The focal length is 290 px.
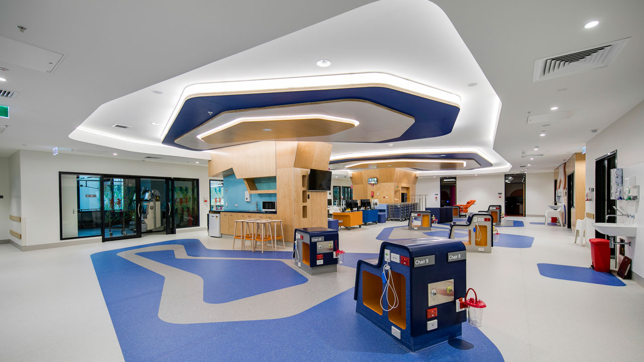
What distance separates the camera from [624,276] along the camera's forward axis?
5.33 metres

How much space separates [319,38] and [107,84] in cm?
287

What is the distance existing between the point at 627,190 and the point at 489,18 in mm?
5143

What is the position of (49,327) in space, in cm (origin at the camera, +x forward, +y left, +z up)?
(367, 349, -187)

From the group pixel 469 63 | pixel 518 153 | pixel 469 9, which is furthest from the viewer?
pixel 518 153

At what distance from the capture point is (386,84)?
15.2 ft

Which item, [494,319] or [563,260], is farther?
[563,260]

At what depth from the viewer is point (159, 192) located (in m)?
12.4

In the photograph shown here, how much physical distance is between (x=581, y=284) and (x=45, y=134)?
1169 cm

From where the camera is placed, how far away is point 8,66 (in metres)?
3.30

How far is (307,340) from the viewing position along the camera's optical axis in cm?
315

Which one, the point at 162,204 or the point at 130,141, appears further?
the point at 162,204

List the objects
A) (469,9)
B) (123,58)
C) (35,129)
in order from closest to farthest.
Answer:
(469,9) → (123,58) → (35,129)

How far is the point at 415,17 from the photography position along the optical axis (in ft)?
10.6

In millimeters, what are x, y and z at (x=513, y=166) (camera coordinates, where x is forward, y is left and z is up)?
(16250, -10868, 840)

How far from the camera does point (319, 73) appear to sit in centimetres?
460

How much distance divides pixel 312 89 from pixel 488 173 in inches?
840

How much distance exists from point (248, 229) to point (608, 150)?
9.58 metres

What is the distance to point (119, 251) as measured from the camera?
28.6 feet

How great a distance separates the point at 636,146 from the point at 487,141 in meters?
5.19

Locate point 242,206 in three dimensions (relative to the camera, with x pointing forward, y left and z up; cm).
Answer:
(1154, 319, -104)

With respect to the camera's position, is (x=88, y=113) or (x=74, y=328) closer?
(x=74, y=328)

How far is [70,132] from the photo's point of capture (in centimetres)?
659
